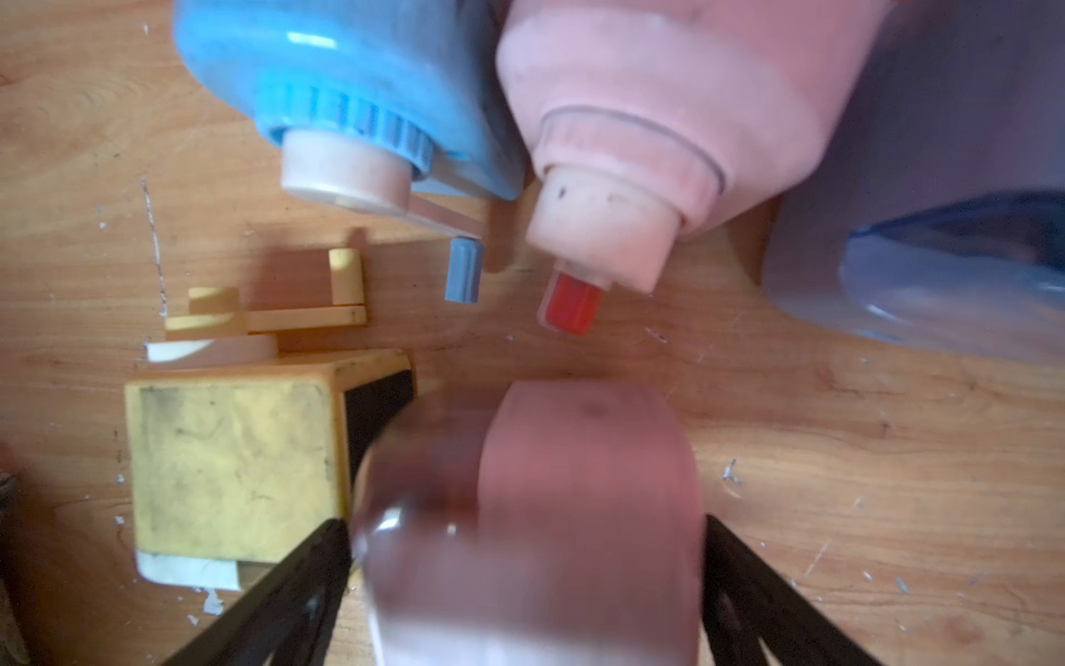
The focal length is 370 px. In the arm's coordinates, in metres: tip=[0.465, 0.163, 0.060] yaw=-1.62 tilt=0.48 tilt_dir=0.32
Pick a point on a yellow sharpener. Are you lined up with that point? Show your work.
Yellow sharpener: pixel (237, 456)
Going straight down, the gripper lands at: (524, 539)
Offset right in the image ≈ -0.077 m
Offset up in the image ≈ 0.017 m
Image right, in the arm's axes = (cos(yaw), sin(yaw)) = (cos(-1.62), sin(-1.62)) = (-0.049, -0.999)
Image up, in the arm's axes = (-sin(yaw), cos(yaw)) = (0.999, -0.049)
Move = offset right × image right + offset up × image up = -0.077 × (-0.049, -0.999) + 0.017 × (0.999, -0.049) = (0.021, 0.076) m
New position = tip + move = (0.465, 0.163) + (0.021, 0.076) = (0.486, 0.239) m
Distance to move = √(0.021² + 0.076²) = 0.079 m
Lined up (within 0.02 m)? 0.079 ≥ 0.02, so no
